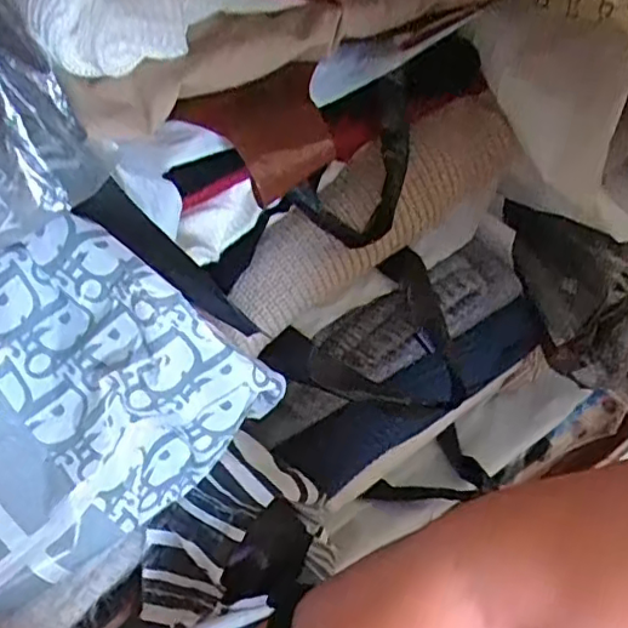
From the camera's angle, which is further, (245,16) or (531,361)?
(531,361)

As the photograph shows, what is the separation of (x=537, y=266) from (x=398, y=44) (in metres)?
0.229

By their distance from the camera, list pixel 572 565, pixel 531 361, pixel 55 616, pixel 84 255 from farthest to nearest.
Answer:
1. pixel 531 361
2. pixel 55 616
3. pixel 84 255
4. pixel 572 565

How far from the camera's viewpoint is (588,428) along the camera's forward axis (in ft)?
1.972

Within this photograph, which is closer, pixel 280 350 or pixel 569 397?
pixel 280 350

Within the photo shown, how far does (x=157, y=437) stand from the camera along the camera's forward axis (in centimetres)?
32.6

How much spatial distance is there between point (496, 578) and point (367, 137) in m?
0.261

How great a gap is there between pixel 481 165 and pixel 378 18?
15.5cm

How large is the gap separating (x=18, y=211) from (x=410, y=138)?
25.1cm

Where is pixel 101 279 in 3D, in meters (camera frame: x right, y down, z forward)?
(-0.093, -0.015, 0.307)

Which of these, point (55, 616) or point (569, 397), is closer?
point (55, 616)

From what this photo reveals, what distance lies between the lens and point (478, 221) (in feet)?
1.666

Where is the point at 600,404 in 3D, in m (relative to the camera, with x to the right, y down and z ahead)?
(0.259, 0.082, 0.605)

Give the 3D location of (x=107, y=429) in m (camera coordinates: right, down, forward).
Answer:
(-0.093, 0.052, 0.311)

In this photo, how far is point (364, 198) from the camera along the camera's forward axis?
1.435 feet

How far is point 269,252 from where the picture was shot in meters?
0.422

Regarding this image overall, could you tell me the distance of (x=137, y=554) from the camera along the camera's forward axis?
42.8cm

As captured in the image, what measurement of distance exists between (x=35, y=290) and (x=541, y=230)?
38.3cm

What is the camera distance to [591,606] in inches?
9.76

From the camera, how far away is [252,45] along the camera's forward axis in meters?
0.315

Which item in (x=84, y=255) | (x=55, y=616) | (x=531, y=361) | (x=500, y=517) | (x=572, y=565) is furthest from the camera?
(x=531, y=361)

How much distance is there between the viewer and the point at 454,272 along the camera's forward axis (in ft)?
1.575

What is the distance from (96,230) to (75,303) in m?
0.034
